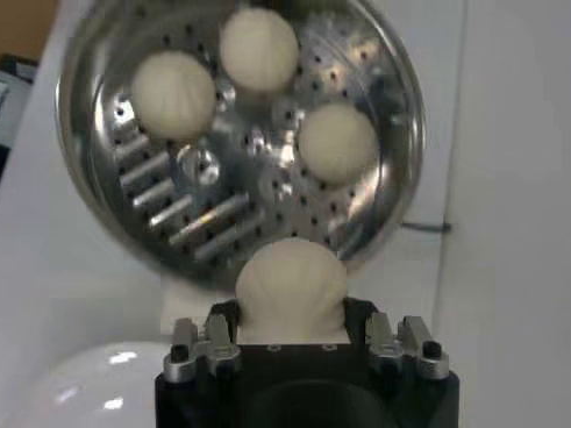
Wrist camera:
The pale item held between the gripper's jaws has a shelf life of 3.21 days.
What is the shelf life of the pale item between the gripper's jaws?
3.21 days
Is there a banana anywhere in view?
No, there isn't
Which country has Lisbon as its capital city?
Portugal
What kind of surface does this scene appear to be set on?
A white tabletop
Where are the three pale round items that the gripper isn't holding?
They are in the shiny round metal pan with holes.
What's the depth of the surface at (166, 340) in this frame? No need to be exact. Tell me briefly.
46 centimetres, roughly.
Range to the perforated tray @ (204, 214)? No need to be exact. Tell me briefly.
Approximately 36 centimetres.
